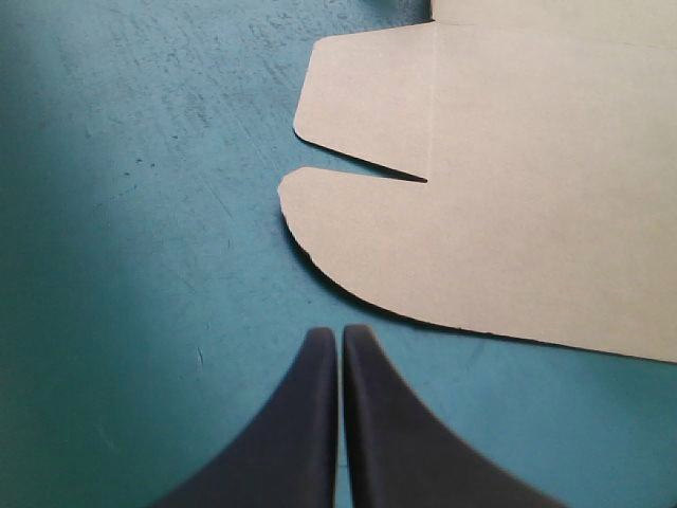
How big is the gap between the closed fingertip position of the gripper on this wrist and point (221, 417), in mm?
156

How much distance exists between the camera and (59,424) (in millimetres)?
249

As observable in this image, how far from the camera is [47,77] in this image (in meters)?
0.400

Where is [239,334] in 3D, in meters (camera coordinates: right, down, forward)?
(-0.051, 0.057, 0.279)

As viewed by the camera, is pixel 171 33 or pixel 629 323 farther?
pixel 171 33

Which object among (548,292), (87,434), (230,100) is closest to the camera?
(87,434)

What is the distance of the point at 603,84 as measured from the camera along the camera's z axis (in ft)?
1.374

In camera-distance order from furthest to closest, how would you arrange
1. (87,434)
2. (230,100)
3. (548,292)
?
(230,100), (548,292), (87,434)

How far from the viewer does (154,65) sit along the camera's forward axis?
413 millimetres

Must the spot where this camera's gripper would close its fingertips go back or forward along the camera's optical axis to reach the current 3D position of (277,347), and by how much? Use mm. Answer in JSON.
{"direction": "forward", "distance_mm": 155}

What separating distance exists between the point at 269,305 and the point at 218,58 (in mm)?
229

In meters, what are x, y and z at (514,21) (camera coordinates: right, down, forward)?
(0.160, -0.183, 0.468)

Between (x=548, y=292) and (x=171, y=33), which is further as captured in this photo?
(x=171, y=33)

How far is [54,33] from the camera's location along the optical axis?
1.423 ft

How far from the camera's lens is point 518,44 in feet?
1.467

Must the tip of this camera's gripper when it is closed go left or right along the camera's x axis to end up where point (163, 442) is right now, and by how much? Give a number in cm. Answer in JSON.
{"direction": "left", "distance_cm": 8.1}

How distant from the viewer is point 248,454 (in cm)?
7.0

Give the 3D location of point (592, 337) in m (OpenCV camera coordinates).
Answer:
(0.140, 0.059, 0.286)

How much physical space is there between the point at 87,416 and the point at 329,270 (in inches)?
5.60

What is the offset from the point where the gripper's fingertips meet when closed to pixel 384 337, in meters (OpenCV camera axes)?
(0.025, 0.027, 0.161)

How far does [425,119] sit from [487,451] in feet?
0.762

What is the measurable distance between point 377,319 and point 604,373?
120 mm

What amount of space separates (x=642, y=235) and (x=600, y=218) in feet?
0.085

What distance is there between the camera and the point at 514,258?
0.315 metres

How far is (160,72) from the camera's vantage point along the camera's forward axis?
0.408m

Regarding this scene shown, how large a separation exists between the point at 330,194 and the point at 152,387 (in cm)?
15.5

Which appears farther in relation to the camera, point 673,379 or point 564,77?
point 564,77
